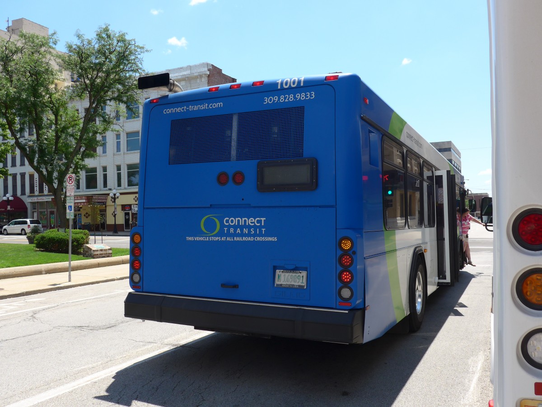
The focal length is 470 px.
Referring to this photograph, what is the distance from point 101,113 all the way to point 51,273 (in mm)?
12306

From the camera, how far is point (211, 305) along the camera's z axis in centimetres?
488

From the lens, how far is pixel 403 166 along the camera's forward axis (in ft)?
20.6

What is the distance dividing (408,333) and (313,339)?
2.92 metres

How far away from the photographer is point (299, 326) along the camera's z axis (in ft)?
14.4

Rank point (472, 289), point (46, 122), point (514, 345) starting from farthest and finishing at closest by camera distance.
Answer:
point (46, 122) → point (472, 289) → point (514, 345)

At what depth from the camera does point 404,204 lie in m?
6.25

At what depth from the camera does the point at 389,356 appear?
5.67 meters

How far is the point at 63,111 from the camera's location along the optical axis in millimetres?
24516

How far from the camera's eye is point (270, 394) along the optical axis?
14.5 feet

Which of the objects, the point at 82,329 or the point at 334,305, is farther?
the point at 82,329

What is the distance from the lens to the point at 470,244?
27062 millimetres

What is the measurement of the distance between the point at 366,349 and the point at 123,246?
80.0ft

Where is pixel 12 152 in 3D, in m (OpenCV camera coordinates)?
(-13.20, -2.62, 24.19)

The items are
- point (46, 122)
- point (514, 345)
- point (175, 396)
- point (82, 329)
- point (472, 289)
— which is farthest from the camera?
point (46, 122)

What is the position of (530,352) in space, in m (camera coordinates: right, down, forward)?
(1.13, 0.64, 2.05)

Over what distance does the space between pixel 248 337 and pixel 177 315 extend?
5.73 feet

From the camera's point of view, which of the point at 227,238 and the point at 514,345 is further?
the point at 227,238

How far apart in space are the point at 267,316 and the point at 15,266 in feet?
42.5

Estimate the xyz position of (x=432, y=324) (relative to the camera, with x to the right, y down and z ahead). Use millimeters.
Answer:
(2522, 1882, 7367)

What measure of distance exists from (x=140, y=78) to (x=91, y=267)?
12734mm

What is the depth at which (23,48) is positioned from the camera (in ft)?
76.8
